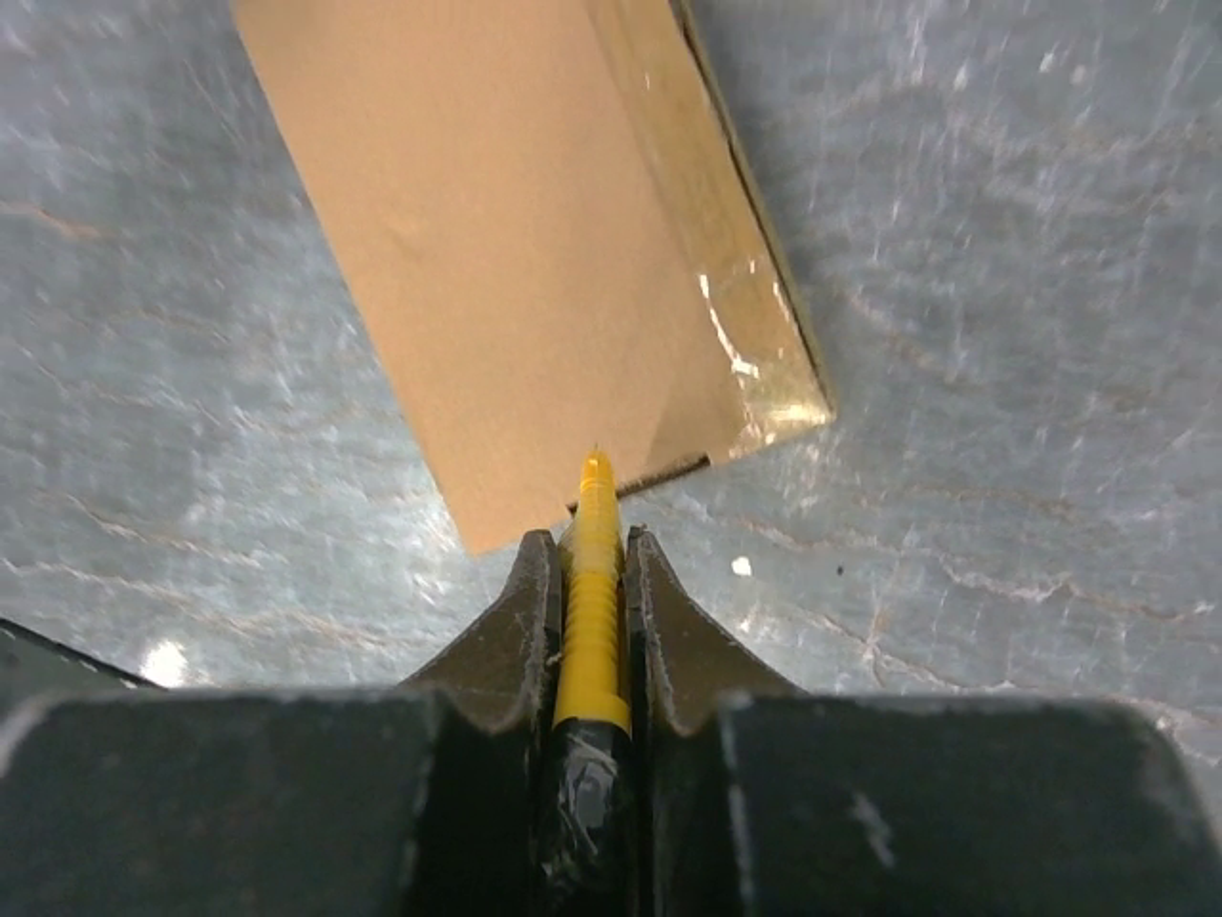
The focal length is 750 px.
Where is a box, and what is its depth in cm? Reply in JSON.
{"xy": [562, 268], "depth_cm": 23.9}
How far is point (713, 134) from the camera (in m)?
0.223
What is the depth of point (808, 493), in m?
0.269
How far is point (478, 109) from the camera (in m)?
0.234
